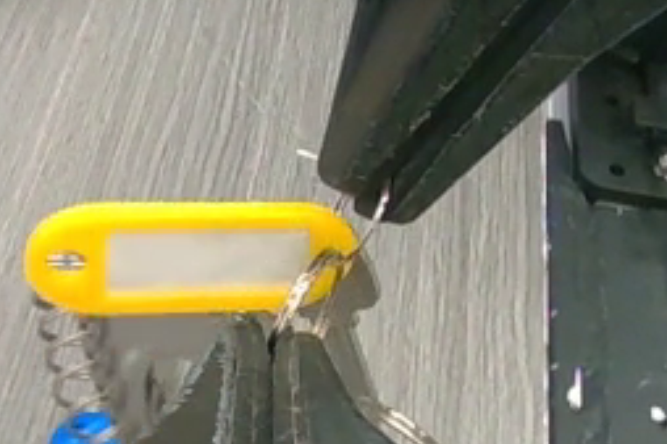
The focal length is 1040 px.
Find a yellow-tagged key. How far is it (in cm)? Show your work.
Pixel: (150, 256)
Edge pixels: (24, 258), (311, 258)
Apparent size = 311 - 24 = 287 px
True size ≈ 4.1 cm
Depth = focal length · true size / apparent size = 1040 · 4.1 / 287 = 14.9 cm
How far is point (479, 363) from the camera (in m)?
0.355
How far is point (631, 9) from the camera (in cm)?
12.3
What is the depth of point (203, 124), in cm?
41.2
